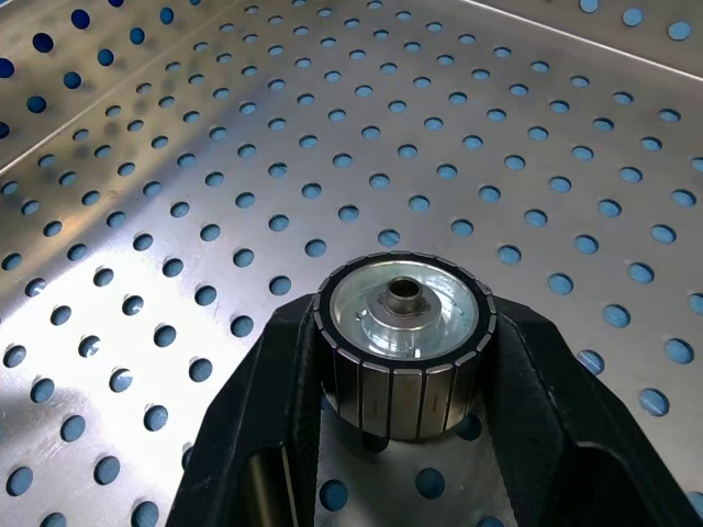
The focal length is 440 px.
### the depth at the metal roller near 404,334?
It's 8.1 cm away.

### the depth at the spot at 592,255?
It's 12.6 cm away.

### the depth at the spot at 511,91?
It's 16.4 cm away.

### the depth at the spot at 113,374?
It's 12.0 cm away.

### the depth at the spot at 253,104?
It's 17.6 cm away.

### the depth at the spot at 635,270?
It's 12.3 cm away.

